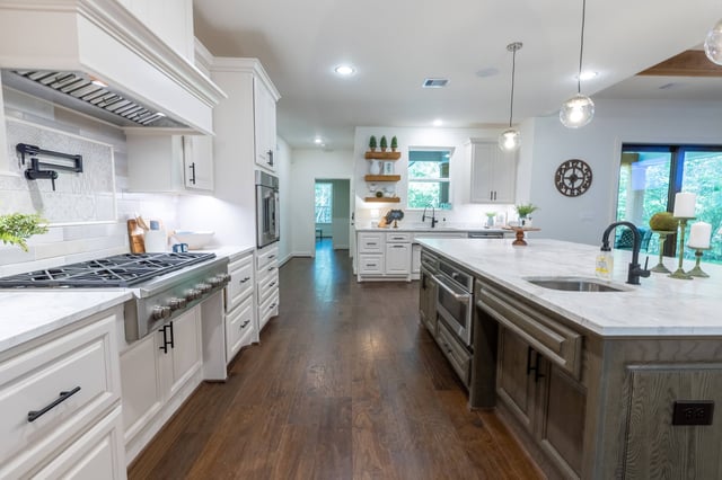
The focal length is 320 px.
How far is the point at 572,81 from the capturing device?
12.1 ft

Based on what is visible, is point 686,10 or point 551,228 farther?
point 551,228

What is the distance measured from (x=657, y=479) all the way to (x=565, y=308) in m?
0.60

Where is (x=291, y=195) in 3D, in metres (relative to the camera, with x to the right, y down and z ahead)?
(-1.72, -1.11, 7.86)

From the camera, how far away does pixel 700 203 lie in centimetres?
499

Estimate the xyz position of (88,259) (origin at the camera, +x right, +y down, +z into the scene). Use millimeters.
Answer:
(-1480, 107, 1718)

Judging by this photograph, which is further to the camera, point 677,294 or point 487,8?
point 487,8

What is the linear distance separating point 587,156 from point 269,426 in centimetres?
575

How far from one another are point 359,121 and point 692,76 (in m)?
4.29

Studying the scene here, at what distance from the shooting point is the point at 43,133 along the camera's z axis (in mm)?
1473

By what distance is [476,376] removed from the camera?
1936 millimetres

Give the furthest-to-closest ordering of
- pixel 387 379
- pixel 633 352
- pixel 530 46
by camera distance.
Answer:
pixel 530 46 > pixel 387 379 > pixel 633 352

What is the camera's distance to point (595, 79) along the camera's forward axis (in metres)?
3.62

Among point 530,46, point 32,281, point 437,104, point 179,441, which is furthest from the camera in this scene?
point 437,104

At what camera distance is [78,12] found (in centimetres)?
113

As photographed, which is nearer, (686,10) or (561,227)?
(686,10)

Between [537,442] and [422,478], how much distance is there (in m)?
0.57

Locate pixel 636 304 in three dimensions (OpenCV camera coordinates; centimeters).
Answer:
(96, 22, 110)

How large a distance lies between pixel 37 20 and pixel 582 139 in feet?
20.0

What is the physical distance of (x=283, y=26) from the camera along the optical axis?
2.60m

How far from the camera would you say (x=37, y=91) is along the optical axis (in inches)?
56.4

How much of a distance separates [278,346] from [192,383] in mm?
818

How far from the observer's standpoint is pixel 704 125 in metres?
4.90
